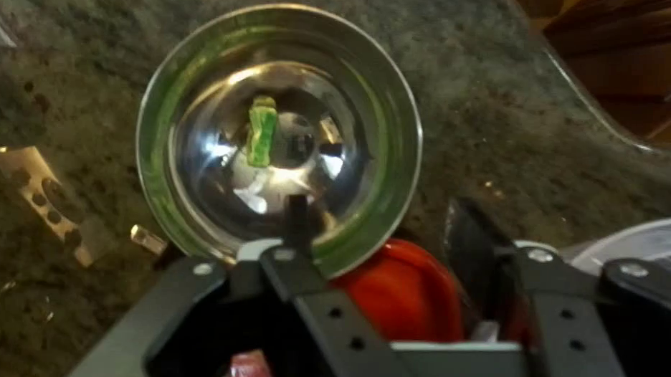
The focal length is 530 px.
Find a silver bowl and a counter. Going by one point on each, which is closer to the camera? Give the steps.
Silver bowl: at (390, 130), depth ≈ 22.6 cm
Counter: at (83, 8), depth ≈ 28.1 cm
Comparison: 22.6 < 28.1
Answer: silver bowl
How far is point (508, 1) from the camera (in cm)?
26.3
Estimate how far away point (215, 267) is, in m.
0.119
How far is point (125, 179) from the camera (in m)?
0.295
